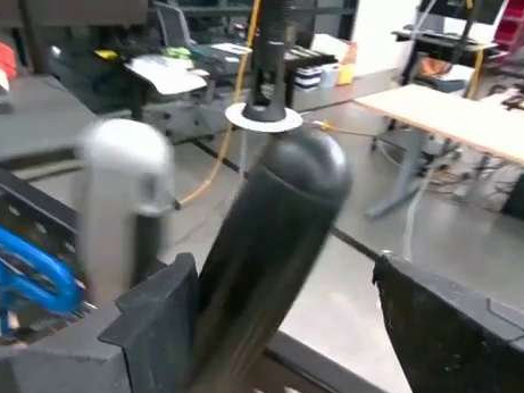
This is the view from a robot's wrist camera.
fingertip-to-black-handled screwdriver at pixel (271, 245) displacement = 0.7 cm left, 1.7 cm up, 1.9 cm back
the blue-handled T-key at pixel (3, 256) side relative to gripper (left/right) = left
forward distance from the fingertips along the tool axis to the blue-handled T-key at pixel (3, 256) = 6.6 cm
